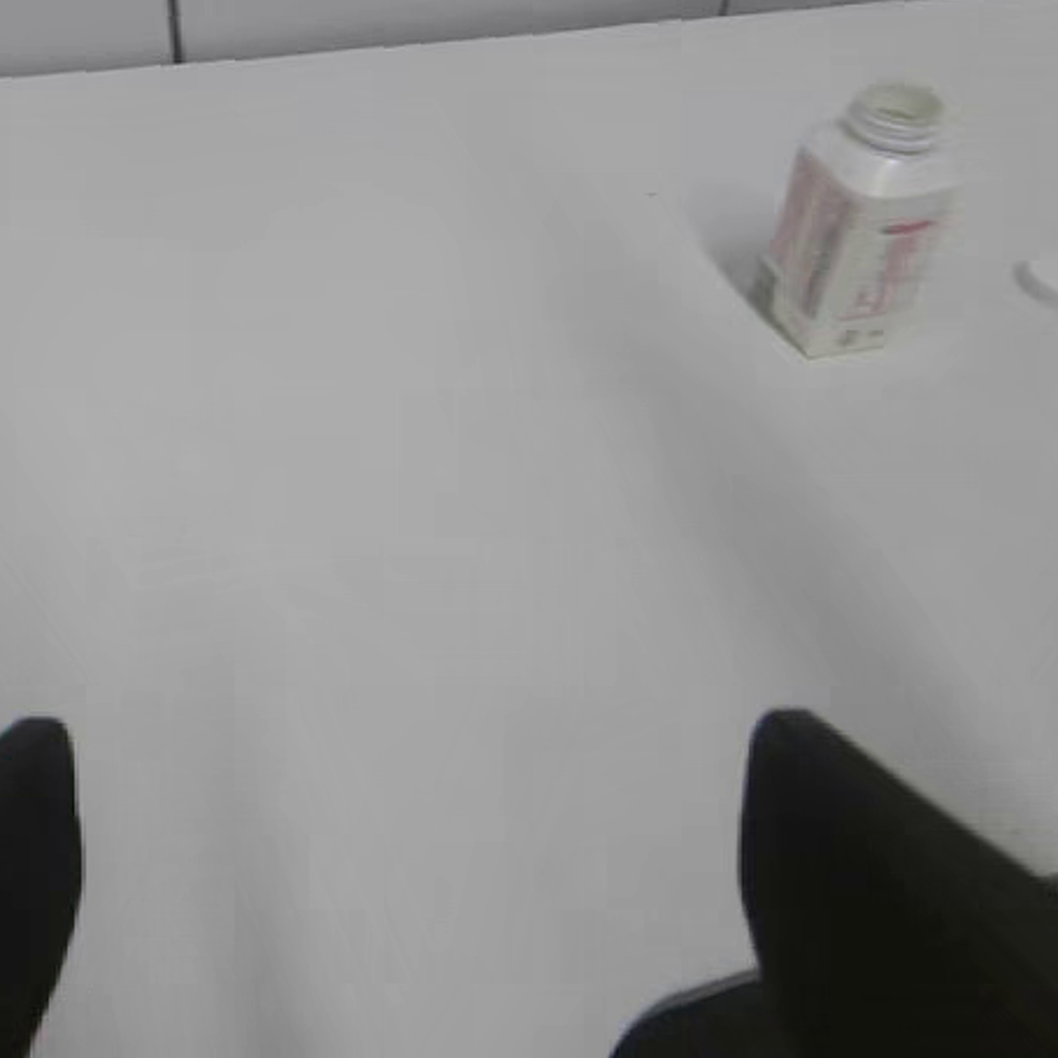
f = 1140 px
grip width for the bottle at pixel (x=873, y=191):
2.7 inches.
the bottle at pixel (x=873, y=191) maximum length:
5.0 inches.
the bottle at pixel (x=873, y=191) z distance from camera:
19.6 inches.
